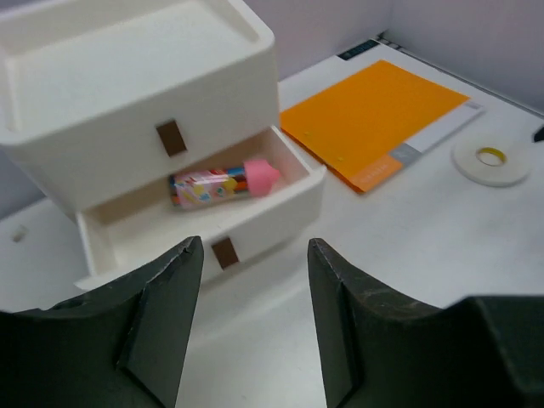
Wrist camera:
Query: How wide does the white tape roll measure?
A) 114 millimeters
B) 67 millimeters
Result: A
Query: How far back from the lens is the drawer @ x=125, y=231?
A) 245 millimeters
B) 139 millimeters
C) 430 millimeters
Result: C
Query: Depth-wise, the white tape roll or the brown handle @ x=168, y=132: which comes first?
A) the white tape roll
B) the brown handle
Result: B
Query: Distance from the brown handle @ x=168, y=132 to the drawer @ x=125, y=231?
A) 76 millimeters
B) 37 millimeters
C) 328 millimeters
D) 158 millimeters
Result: D
